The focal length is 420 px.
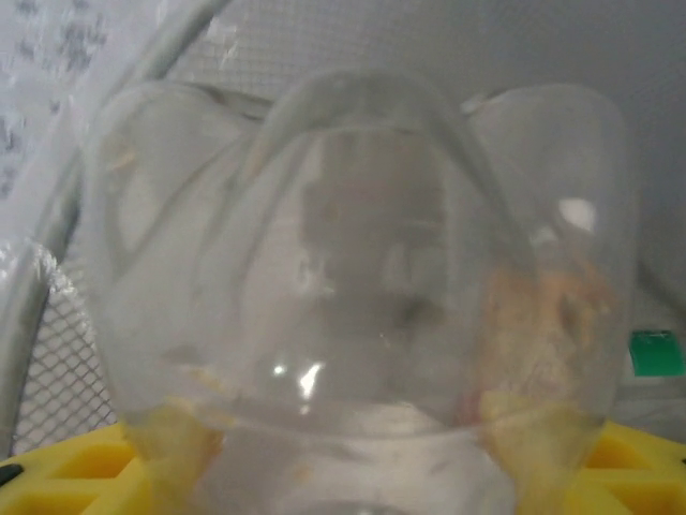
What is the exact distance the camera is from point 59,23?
299mm

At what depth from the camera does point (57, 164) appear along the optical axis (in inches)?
15.82

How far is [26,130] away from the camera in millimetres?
359

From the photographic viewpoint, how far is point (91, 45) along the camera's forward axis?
32.0 cm

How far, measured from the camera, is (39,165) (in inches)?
15.51

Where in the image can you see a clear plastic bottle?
[354,247]

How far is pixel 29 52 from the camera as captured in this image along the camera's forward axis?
30.8cm

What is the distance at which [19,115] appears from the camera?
1.133 feet
